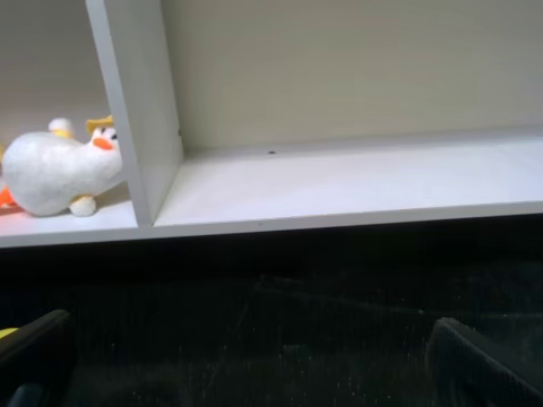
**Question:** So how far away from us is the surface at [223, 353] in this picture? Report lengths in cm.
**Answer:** Its depth is about 29.3 centimetres.

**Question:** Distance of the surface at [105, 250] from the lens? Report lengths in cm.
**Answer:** The depth is 42.5 centimetres.

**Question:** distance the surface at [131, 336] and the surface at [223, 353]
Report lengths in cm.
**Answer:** approx 8.5 centimetres

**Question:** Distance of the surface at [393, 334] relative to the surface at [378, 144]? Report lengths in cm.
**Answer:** The distance is about 25.0 centimetres.

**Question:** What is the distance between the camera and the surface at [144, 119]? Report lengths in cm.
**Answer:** Roughly 30.9 centimetres from the viewpoint.

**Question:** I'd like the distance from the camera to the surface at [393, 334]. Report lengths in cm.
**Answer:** Depth: 30.3 centimetres.

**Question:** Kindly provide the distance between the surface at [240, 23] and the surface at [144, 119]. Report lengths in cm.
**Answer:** I'd say 18.9 centimetres.

